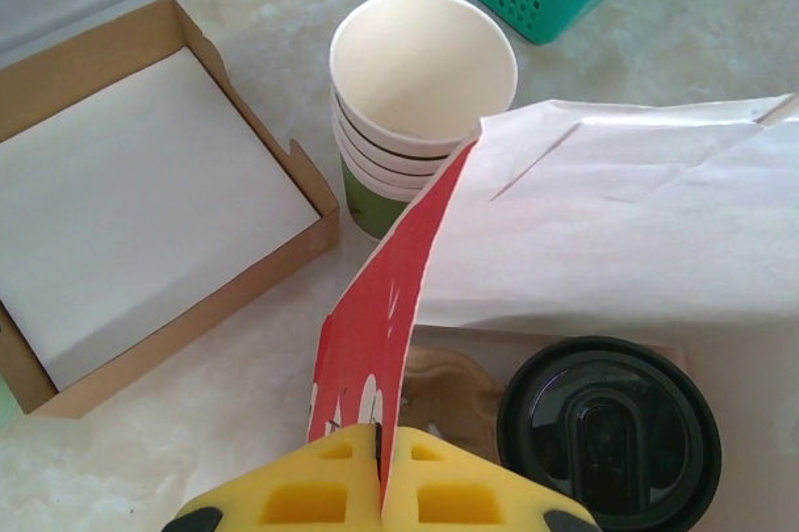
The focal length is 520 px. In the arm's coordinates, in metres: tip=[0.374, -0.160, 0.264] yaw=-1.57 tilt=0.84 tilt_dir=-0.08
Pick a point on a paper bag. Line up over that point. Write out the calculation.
Paper bag: at (643, 225)
Where the gripper would land: (343, 467)
Gap right in the picture ≈ 0.079 m
Gap up in the picture ≈ 0.065 m
Picture right, in the arm's axes = (cos(yaw), sin(yaw)) = (cos(-1.57), sin(-1.57)) = (0.001, -1.000)
Picture up, in the arm's axes = (-sin(yaw), cos(yaw)) = (1.000, 0.001)
Move = gap right × picture right + gap up × picture up = 0.079 × (0.001, -1.000) + 0.065 × (1.000, 0.001) = (0.065, -0.079) m
Goal = tip + move = (0.374, -0.160) + (0.065, -0.079) = (0.439, -0.239) m
Distance to move = √(0.065² + (-0.079)²) = 0.102 m
Lined up to begin with (within 0.02 m)? 0.102 ≥ 0.02, so no
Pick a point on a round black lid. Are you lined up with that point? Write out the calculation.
Round black lid: at (605, 424)
Where the gripper would land: (343, 467)
Gap right in the picture ≈ 0.105 m
Gap up in the picture ≈ 0.016 m
Picture right, in the arm's axes = (cos(yaw), sin(yaw)) = (cos(-1.57), sin(-1.57)) = (0.001, -1.000)
Picture up, in the arm's axes = (-sin(yaw), cos(yaw)) = (1.000, 0.001)
Move = gap right × picture right + gap up × picture up = 0.105 × (0.001, -1.000) + 0.016 × (1.000, 0.001) = (0.016, -0.105) m
Goal = tip + move = (0.374, -0.160) + (0.016, -0.105) = (0.390, -0.265) m
Distance to move = √(0.016² + (-0.105)²) = 0.106 m
Lined up (within 0.02 m)? 0.106 ≥ 0.02, so no
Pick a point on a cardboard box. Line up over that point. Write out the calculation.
Cardboard box: at (21, 96)
Where the gripper would land: (343, 467)
Gap right in the picture ≈ -0.232 m
Gap up in the picture ≈ 0.233 m
Picture right, in the arm's axes = (cos(yaw), sin(yaw)) = (cos(-1.57), sin(-1.57)) = (0.001, -1.000)
Picture up, in the arm's axes = (-sin(yaw), cos(yaw)) = (1.000, 0.001)
Move = gap right × picture right + gap up × picture up = -0.232 × (0.001, -1.000) + 0.233 × (1.000, 0.001) = (0.233, 0.232) m
Goal = tip + move = (0.374, -0.160) + (0.233, 0.232) = (0.607, 0.072) m
Distance to move = √(0.233² + 0.232²) = 0.329 m
Lined up to begin with (within 0.02 m)? 0.329 ≥ 0.02, so no
